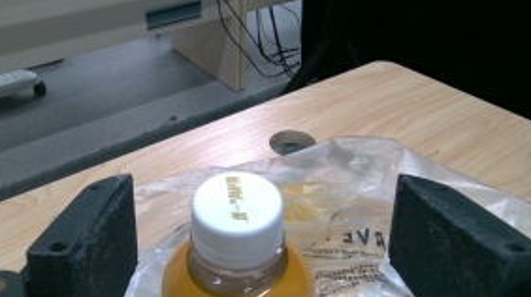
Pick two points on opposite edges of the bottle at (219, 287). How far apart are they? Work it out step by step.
Real size ≈ 5.5 cm
Endpoints: (162, 287), (313, 287)
Size in the image = 313 − 162 = 151 px
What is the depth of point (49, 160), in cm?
141.4
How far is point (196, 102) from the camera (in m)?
1.70
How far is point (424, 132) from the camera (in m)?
0.45
